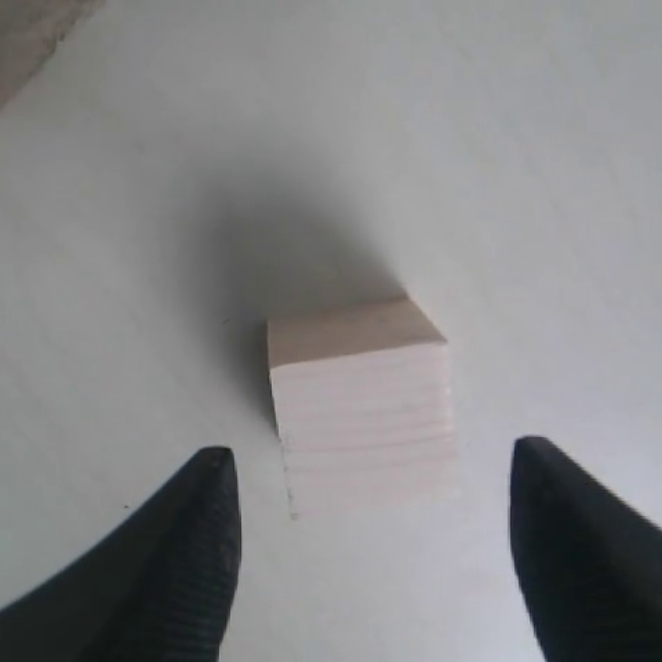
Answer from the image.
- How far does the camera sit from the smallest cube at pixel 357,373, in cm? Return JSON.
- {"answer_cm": 14.6}
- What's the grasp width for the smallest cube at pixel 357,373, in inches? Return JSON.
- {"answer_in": 1.5}
